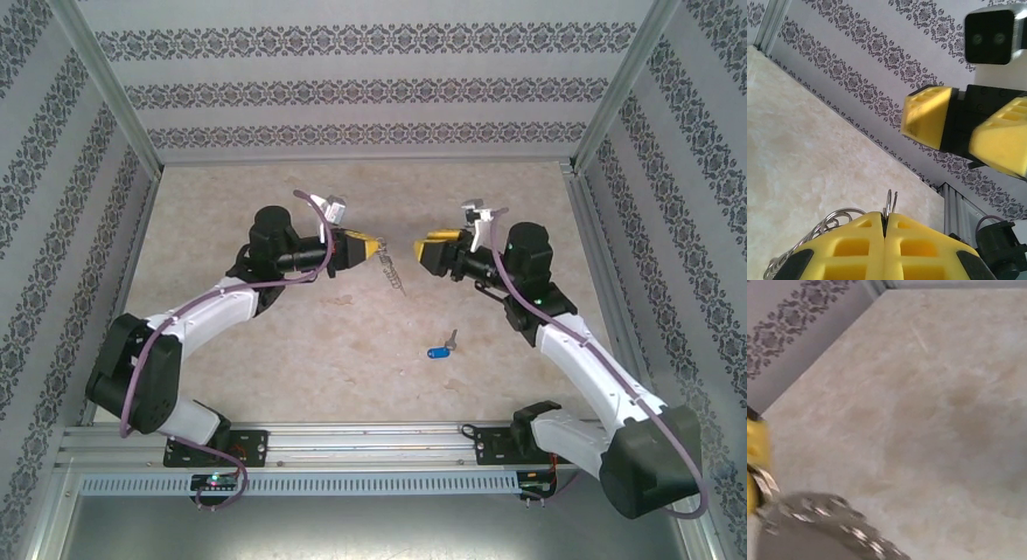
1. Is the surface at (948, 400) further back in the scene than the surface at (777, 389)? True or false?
False.
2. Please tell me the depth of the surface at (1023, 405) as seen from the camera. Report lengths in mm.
505 mm.
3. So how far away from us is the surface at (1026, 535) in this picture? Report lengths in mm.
400 mm.
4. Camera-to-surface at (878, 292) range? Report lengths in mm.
925 mm.
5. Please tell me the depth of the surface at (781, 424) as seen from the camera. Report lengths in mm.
730 mm.
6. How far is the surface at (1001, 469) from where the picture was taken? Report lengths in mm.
461 mm.
